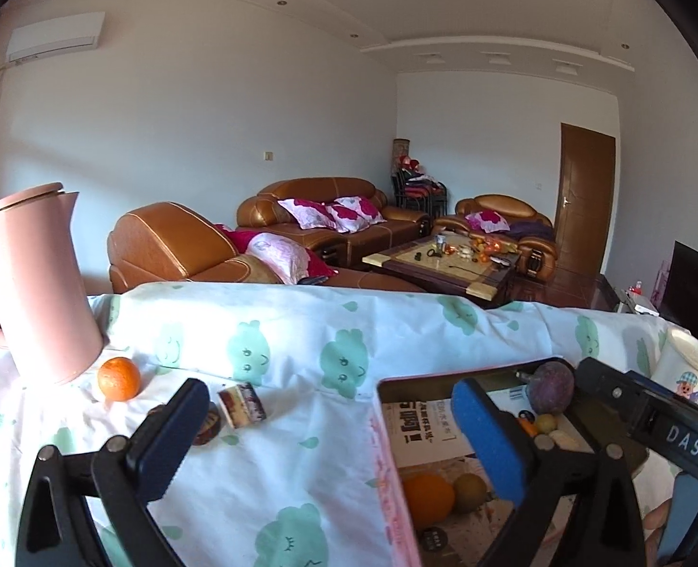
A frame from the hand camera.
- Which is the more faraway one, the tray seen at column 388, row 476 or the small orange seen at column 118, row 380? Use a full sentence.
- Seen from the camera, of the tray seen at column 388, row 476 and the small orange seen at column 118, row 380 the further one is the small orange.
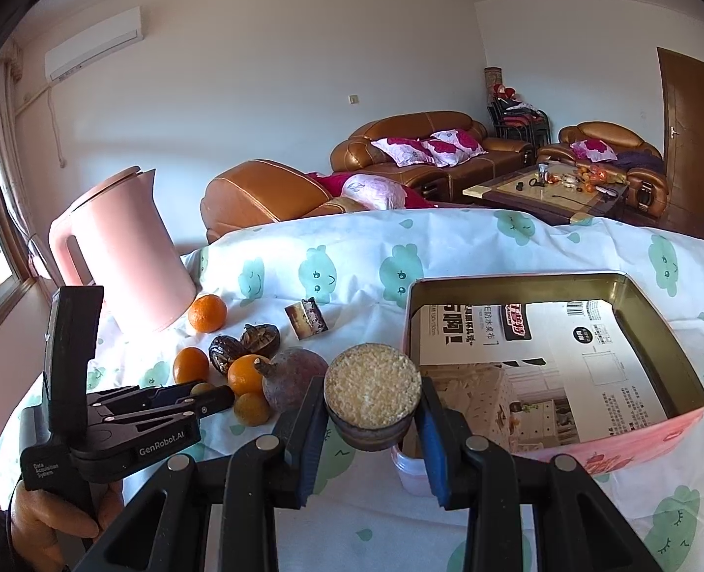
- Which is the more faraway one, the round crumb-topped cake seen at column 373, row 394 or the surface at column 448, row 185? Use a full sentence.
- Seen from the camera, of the round crumb-topped cake seen at column 373, row 394 and the surface at column 448, row 185 the further one is the surface at column 448, row 185.
